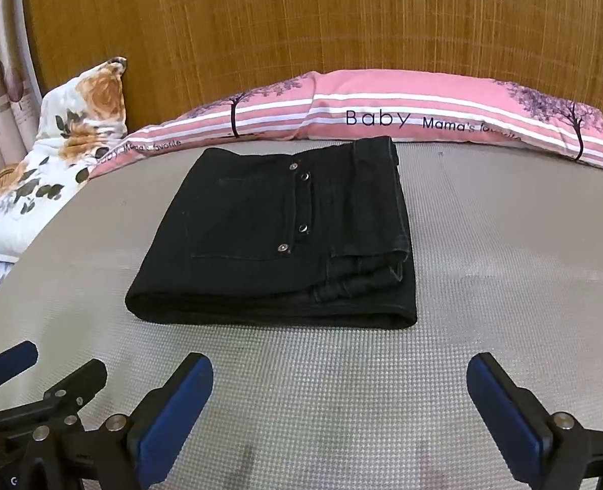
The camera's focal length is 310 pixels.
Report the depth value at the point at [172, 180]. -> 0.472 m
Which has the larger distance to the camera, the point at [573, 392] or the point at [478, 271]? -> The point at [478, 271]
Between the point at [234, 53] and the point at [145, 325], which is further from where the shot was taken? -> The point at [234, 53]
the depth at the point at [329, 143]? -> 0.467 m
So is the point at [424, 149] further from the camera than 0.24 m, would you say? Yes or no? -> Yes
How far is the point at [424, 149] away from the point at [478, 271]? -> 0.244 m
